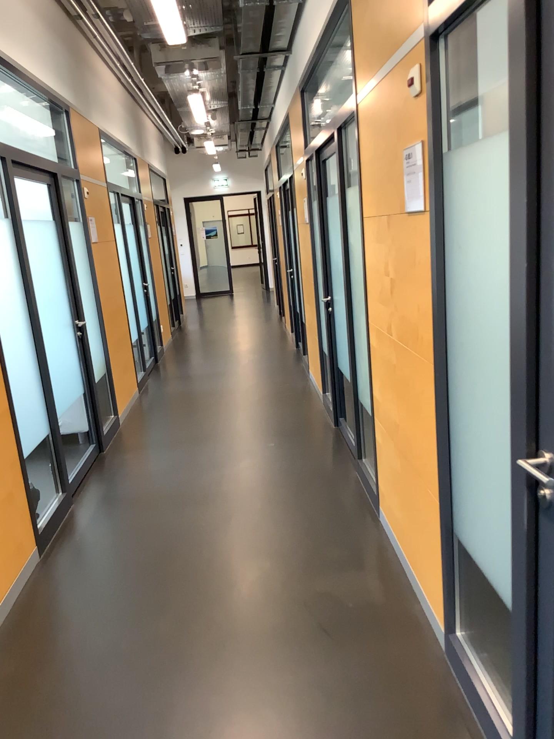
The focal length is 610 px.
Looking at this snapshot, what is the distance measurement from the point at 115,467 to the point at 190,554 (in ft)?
4.64

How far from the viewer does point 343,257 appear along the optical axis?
4.16 metres

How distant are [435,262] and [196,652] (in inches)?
66.7

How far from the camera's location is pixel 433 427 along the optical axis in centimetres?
214

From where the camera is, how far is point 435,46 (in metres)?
1.76

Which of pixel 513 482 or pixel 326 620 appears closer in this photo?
pixel 513 482

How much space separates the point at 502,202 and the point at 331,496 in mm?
2493

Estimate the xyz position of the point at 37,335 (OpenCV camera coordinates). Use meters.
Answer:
(-1.37, -0.15, 3.52)

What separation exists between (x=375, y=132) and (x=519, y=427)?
1.49 metres

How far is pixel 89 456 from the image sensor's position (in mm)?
4348

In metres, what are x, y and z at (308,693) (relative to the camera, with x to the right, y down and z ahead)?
(0.11, 1.14, 2.10)

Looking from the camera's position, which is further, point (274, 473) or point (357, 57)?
point (274, 473)

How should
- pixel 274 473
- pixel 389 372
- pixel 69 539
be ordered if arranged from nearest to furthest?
1. pixel 389 372
2. pixel 69 539
3. pixel 274 473

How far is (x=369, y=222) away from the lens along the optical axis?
8.89 ft

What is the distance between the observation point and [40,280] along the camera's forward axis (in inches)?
143

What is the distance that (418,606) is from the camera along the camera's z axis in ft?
8.11

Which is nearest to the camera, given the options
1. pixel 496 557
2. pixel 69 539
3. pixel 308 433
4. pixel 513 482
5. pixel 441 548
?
pixel 513 482

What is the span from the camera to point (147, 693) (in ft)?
7.11

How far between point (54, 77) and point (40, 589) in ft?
11.0

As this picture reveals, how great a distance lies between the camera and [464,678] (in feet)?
6.83

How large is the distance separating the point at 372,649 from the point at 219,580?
831mm

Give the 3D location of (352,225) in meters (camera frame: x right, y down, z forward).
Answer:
(0.50, -0.89, 4.02)

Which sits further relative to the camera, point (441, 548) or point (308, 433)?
point (308, 433)
